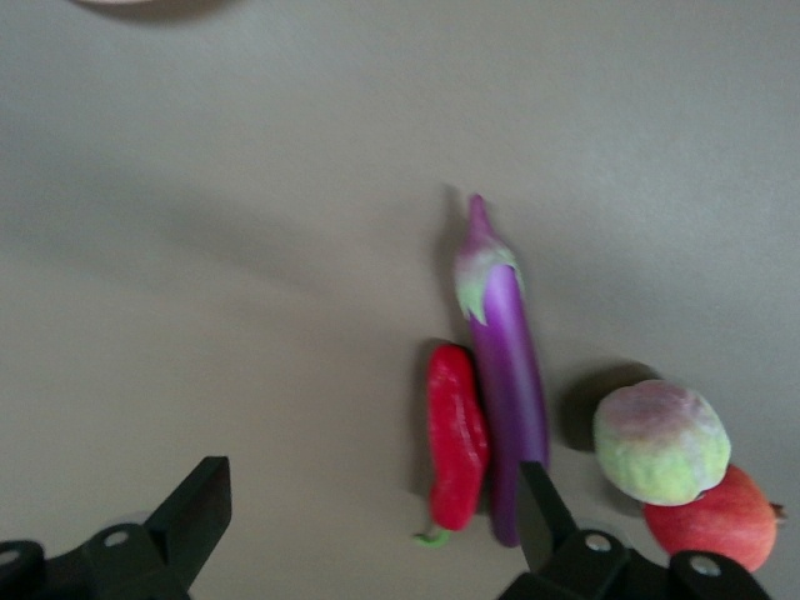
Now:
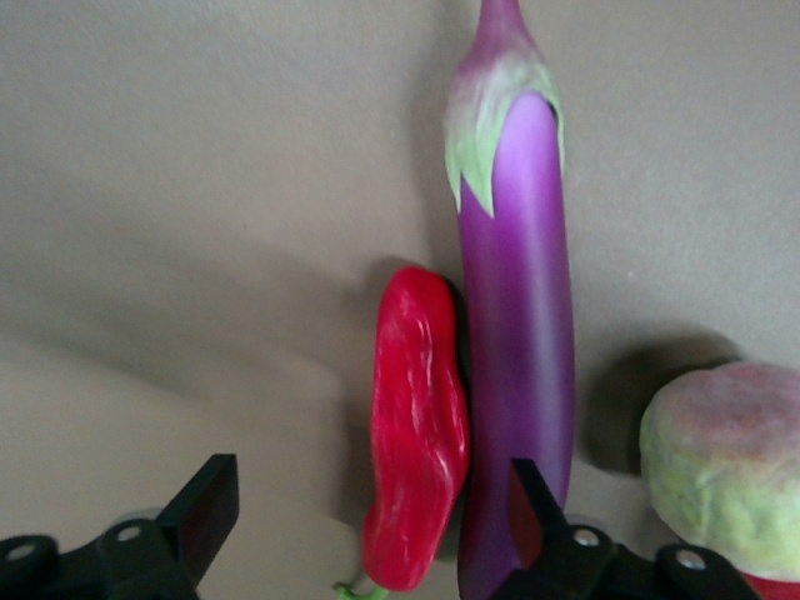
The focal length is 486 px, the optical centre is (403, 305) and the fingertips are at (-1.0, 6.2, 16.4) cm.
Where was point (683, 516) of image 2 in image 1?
[614, 475]
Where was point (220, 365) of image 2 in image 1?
[335, 404]
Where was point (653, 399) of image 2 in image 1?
[598, 405]
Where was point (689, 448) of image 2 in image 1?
[611, 435]
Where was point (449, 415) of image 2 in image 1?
[474, 426]
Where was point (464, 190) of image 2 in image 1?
[469, 312]
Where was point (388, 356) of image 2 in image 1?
[434, 397]
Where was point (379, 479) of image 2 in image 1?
[435, 466]
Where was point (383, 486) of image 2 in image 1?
[438, 469]
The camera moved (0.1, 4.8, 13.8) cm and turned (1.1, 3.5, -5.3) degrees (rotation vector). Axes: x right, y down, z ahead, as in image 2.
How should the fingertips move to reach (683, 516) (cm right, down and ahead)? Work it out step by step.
Same point in image 1: (614, 475)
Lens distortion: small
With the camera's turn undone = (614, 475) rotated by (-1.1, -3.5, 5.3) degrees = (564, 499)
Shift in x = 564 - 683 = -119 px
Pixels from centre = 564 - 403 = 161 px
Depth = (focal length * move right - pixels from centre * move ahead) / shift = (486 * 0.1 - 161 * 13.8) / (-119) = (48.6 - 2221.8) / (-119) = -2173.2 / (-119) = 18.3 cm
Right of the camera ~ 10.7 cm
Down from the camera ~ 8.0 cm
From the fingertips = (right, down, depth) - fingertips = (10.7, 8.0, 18.3) - (-1.0, 6.2, 16.4) = (11.7, 1.8, 1.9) cm
Between the fingers? no
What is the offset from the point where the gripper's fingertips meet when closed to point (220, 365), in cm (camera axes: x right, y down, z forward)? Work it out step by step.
Same point in image 1: (335, 404)
Lens distortion: small
With the camera's turn undone = (335, 404) rotated by (-1.1, -3.5, 5.3) degrees = (295, 407)
Shift in x = 295 - 220 = 75 px
Pixels from centre = 295 - 403 = -108 px
Depth = (focal length * move right - pixels from centre * move ahead) / shift = (486 * 0.1 - (-108) * 13.8) / 75 = (48.6 - (-1490.4)) / 75 = 1539 / 75 = 20.5 cm
Right of the camera = (x - centre x) * depth / focal length = (220 - 403) * 20.5 / 486 = -7.7 cm
Down from the camera = (y - centre y) * depth / focal length = (365 - 305) * 20.5 / 486 = 2.5 cm
From the fingertips = (right, down, depth) - fingertips = (-7.7, 2.5, 20.5) - (-1.0, 6.2, 16.4) = (-6.7, -3.7, 4.1) cm
Between the fingers? no
